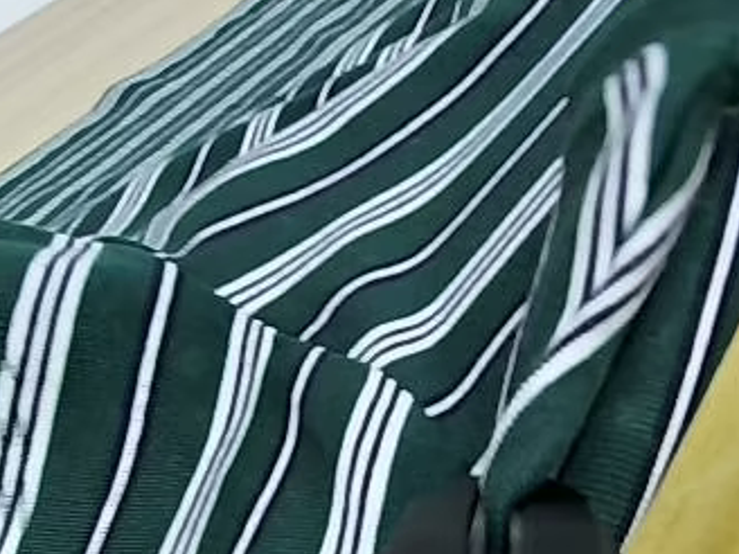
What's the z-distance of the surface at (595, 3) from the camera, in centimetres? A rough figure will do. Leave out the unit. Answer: 26
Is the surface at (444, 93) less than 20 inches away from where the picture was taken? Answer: Yes.
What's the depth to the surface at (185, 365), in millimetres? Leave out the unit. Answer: 135
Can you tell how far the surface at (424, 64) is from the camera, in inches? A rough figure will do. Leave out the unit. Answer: 10
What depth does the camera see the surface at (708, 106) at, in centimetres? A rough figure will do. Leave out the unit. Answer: 11
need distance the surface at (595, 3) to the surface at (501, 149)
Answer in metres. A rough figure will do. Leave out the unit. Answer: 0.10
